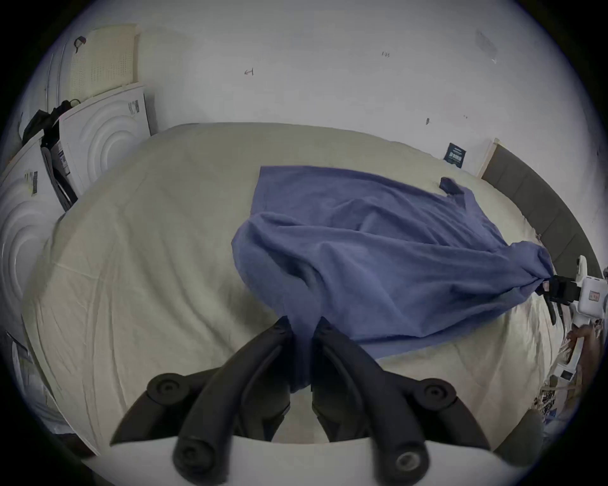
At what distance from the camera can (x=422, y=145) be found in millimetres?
814

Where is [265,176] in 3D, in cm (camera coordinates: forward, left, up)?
(30.6, 7.0, 12.2)

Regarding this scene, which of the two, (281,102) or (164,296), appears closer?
(164,296)

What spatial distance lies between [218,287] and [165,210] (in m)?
0.182

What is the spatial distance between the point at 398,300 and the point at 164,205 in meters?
0.372

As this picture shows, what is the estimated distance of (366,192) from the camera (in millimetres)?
305

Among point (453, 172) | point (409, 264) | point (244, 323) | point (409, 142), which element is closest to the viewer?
point (244, 323)

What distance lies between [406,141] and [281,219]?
1.022m

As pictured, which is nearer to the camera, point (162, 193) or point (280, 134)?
point (162, 193)

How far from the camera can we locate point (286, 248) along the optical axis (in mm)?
182

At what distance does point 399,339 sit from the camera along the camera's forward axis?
0.160m

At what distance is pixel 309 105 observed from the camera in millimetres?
725

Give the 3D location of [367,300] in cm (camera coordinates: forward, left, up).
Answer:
(17.5, -6.6, -6.0)

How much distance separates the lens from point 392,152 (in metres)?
0.591

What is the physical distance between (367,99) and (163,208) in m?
0.971

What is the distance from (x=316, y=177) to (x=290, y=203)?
0.308 feet

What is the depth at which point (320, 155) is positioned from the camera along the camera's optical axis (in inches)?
16.69

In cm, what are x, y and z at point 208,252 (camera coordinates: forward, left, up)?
(19.2, 11.3, -1.1)

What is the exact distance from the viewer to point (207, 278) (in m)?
0.172

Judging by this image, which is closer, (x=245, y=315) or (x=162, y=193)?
(x=245, y=315)

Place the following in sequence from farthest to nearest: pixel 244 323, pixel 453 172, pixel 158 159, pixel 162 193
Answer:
pixel 453 172, pixel 158 159, pixel 162 193, pixel 244 323

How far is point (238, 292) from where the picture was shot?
0.549 ft

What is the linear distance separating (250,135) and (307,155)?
0.267 metres
